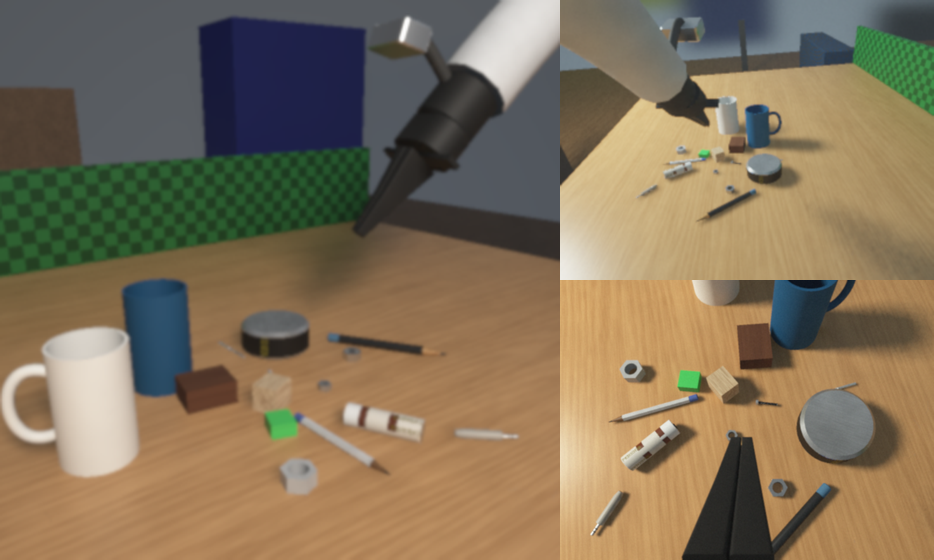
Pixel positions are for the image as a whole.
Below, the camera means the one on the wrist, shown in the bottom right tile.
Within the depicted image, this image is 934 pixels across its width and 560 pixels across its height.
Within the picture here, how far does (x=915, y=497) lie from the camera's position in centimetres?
31.7

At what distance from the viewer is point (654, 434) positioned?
323mm

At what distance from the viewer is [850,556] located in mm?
300

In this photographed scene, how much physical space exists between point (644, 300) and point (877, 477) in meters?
0.398

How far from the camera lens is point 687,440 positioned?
0.341 m

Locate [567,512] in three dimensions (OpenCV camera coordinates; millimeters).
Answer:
(-207, 106, 317)

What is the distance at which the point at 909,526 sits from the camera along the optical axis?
30.8 cm

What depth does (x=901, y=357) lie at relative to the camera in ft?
1.222

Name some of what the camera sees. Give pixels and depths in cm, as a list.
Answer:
- nut (783,488): 31.3 cm
- bolt (765,403): 35.0 cm
- can (835,426): 30.8 cm
- block (723,384): 33.4 cm
- battery (650,445): 31.9 cm
- marker (800,517): 30.2 cm

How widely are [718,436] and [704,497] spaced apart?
74mm

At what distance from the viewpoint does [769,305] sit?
1.314 ft

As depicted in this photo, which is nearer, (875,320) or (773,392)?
(773,392)

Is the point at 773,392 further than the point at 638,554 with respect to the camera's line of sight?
Yes

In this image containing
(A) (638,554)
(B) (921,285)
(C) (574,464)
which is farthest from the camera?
(B) (921,285)

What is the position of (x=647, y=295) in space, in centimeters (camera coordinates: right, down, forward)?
(-14.7, -18.5, 40.9)

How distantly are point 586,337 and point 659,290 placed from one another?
4.90 inches

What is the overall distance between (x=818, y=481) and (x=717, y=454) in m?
0.124

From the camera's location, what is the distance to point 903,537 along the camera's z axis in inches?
12.01
